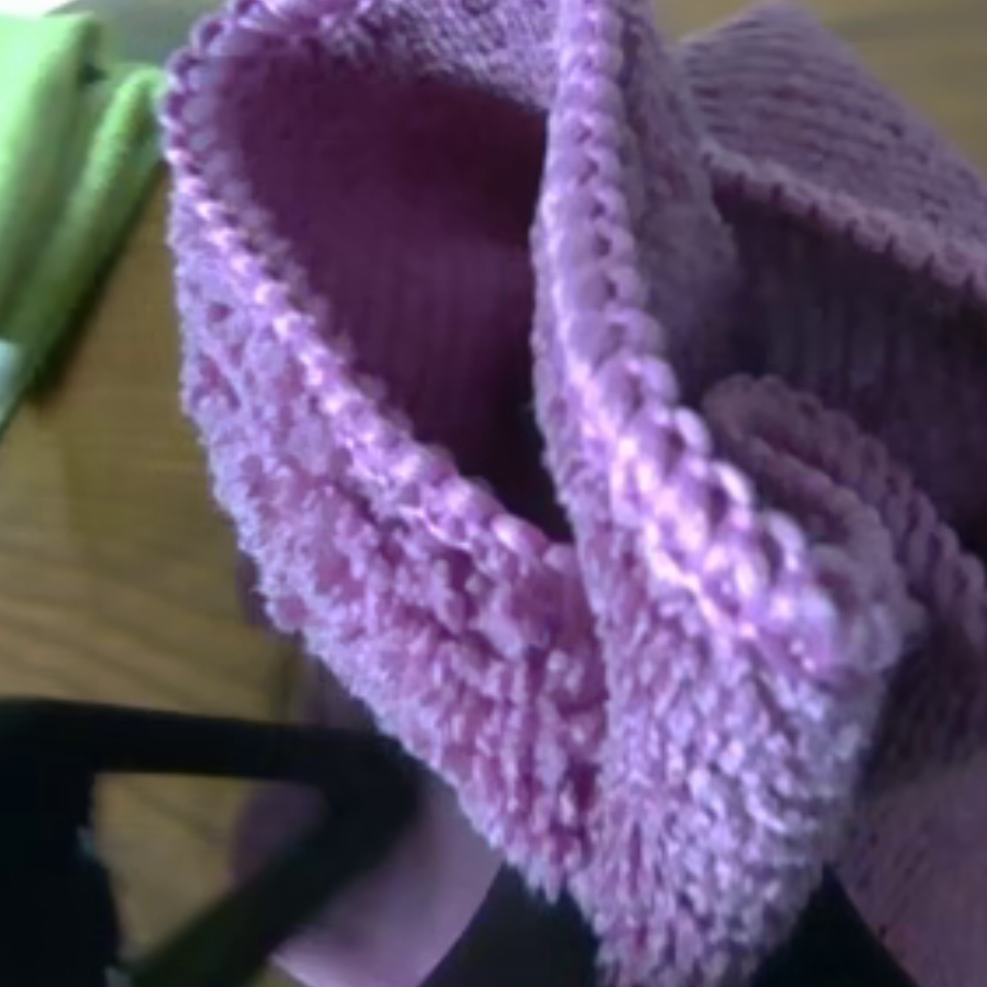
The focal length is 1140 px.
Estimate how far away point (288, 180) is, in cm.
10.0
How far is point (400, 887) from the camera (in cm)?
21.3
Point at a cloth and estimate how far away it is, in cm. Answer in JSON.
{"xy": [719, 481], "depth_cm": 6.4}
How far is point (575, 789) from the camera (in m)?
0.074
